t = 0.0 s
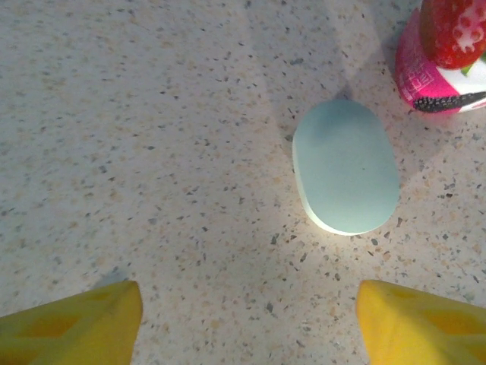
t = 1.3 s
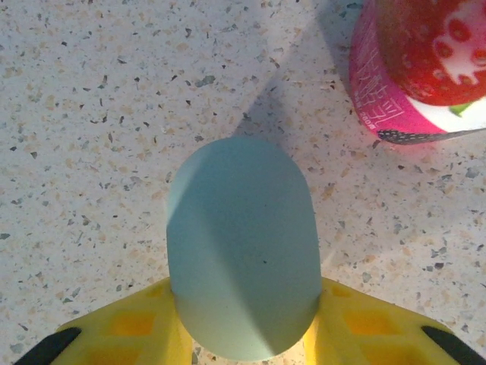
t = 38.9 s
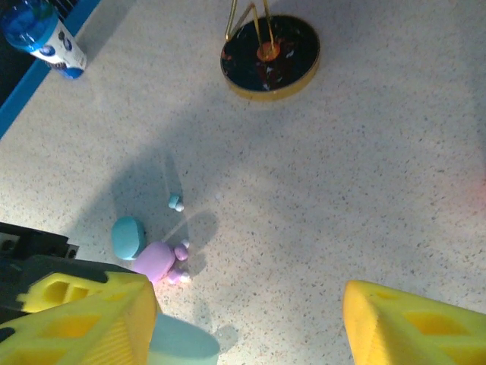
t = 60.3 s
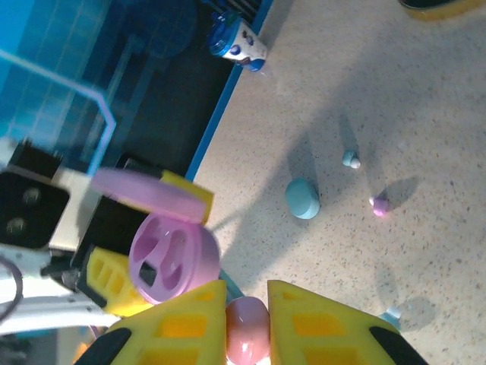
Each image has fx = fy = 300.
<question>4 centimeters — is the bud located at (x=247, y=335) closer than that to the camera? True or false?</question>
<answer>false</answer>
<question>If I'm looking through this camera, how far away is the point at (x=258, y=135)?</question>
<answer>roughly 57.2 centimeters</answer>
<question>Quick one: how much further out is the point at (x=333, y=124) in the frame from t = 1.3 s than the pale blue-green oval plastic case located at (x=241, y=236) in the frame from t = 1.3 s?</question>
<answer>roughly 2.8 centimeters</answer>
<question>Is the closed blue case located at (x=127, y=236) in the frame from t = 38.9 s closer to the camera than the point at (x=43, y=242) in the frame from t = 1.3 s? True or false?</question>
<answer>false</answer>
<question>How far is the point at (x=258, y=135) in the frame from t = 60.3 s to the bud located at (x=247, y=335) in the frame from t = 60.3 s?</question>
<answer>roughly 51.1 centimeters</answer>
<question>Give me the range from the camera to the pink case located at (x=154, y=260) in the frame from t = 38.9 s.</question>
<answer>roughly 37.8 centimeters</answer>
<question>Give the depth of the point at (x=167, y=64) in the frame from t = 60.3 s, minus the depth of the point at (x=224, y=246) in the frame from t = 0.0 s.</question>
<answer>54.5 centimeters</answer>
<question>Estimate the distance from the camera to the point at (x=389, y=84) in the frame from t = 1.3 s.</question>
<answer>roughly 7.2 centimeters</answer>
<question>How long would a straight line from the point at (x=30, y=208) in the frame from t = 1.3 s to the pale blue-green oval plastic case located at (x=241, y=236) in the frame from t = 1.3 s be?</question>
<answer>roughly 8.3 centimeters</answer>
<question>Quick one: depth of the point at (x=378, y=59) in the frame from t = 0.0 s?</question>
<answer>roughly 16.0 centimeters</answer>
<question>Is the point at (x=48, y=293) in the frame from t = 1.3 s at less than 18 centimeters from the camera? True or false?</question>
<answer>true</answer>
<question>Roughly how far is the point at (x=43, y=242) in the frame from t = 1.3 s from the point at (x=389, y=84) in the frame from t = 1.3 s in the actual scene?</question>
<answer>roughly 12.2 centimeters</answer>
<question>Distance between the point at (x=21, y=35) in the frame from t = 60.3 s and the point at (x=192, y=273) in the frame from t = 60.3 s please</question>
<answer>roughly 66.2 centimeters</answer>
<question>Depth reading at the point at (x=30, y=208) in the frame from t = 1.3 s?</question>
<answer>roughly 10.7 centimeters</answer>
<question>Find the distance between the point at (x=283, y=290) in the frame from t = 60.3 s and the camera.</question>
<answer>roughly 8.2 centimeters</answer>
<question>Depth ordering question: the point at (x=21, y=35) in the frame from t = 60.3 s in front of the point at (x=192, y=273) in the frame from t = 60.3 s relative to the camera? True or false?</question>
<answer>false</answer>
